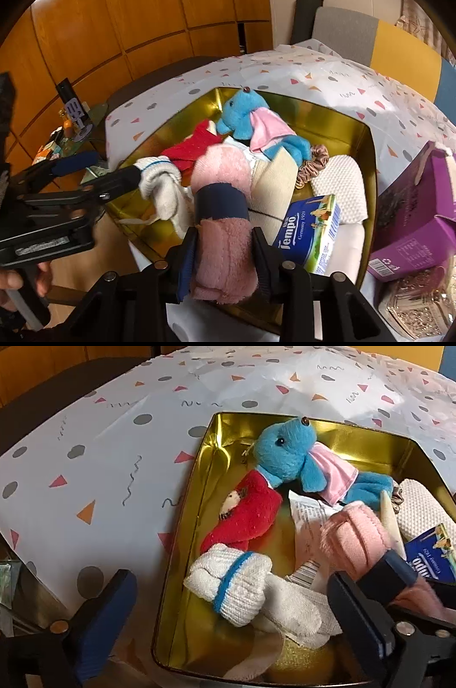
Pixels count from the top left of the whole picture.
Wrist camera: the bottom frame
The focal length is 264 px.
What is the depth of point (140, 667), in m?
0.16
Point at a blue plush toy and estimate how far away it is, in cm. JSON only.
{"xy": [286, 453], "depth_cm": 24.1}
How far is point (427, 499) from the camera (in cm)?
23.5
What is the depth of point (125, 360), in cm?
64.9
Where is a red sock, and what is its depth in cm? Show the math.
Position in the image: (248, 513)
Endpoints: (227, 511), (265, 534)
Size in pixels = √((265 - 227)² + (534 - 511)²) = 44 px
True size ≈ 3.8 cm
Distance = focal length · true size / size in pixels = 264 · 3.8 / 44 = 22.8 cm
